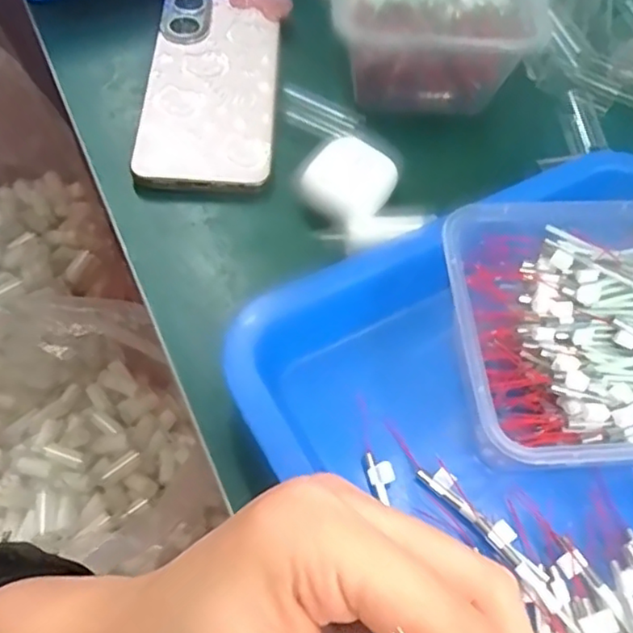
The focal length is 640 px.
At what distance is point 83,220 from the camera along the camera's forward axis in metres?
0.804

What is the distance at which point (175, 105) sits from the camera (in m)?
0.372

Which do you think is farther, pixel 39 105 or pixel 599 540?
pixel 39 105

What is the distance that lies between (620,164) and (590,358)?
134 mm

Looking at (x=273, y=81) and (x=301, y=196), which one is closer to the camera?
(x=301, y=196)

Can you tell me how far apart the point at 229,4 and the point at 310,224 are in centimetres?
18.7

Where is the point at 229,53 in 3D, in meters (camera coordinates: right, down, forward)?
(-0.053, -0.162, 0.405)

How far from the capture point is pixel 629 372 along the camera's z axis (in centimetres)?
27.0

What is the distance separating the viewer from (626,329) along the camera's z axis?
282mm

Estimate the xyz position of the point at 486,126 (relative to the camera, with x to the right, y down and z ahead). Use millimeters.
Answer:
(106, -118, 402)

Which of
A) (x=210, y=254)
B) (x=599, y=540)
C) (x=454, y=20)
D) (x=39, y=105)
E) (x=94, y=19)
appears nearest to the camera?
(x=599, y=540)

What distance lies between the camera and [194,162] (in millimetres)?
352

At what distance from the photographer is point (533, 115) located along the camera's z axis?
1.317 feet

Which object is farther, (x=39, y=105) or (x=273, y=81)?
(x=39, y=105)

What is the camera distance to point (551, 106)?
0.403 metres

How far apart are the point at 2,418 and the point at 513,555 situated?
2.450ft

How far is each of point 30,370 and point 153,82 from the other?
18.89 inches

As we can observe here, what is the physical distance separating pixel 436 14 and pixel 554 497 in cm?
26.9

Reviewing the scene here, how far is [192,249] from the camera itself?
0.336m

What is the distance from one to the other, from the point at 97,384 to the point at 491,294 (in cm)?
63.1

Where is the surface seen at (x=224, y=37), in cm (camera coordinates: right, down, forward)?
(-5.8, -17.5, 41.3)

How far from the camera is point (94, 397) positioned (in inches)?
31.92

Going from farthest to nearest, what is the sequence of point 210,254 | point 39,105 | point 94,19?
point 39,105, point 94,19, point 210,254
